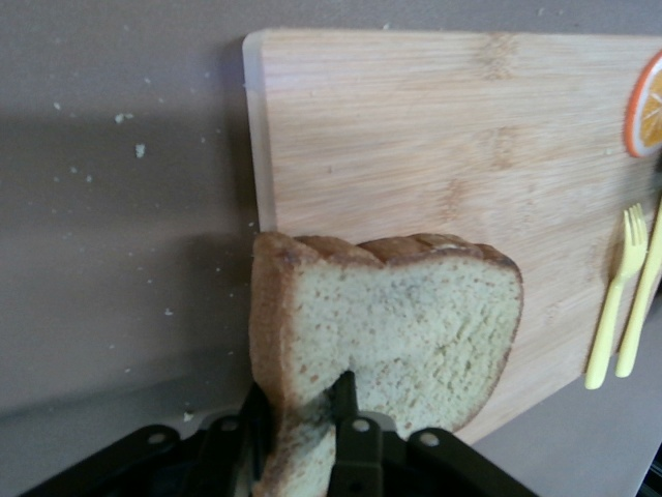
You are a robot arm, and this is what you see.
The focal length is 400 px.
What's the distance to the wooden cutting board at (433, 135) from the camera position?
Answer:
15.5 cm.
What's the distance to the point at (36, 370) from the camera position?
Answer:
12.6 cm.
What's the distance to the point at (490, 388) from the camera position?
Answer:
20.9 cm.
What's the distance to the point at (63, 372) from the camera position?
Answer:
13.0 cm.
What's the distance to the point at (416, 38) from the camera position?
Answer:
13.7 cm.
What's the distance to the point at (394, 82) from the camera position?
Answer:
13.9 cm.
